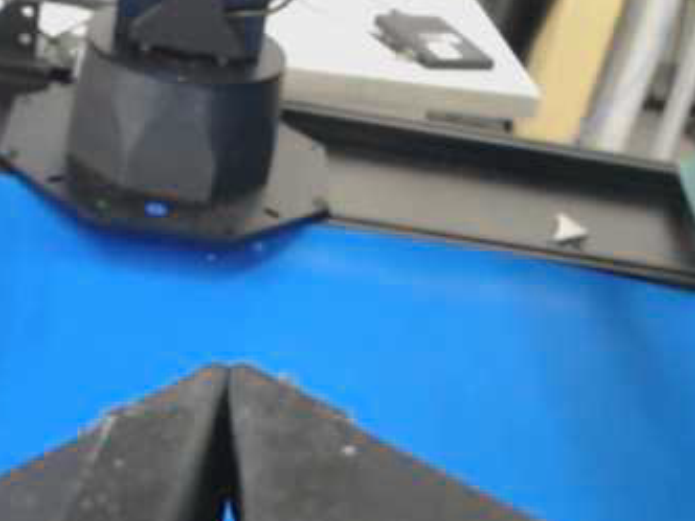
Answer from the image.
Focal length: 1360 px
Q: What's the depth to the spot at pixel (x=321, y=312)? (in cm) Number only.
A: 73.8
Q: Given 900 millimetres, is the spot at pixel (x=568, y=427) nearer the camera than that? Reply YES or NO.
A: YES
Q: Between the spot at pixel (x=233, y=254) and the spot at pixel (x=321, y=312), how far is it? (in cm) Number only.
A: 6.8
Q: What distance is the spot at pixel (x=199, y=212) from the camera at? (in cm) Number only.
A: 76.9
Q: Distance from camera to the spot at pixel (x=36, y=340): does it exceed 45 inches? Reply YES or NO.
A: NO
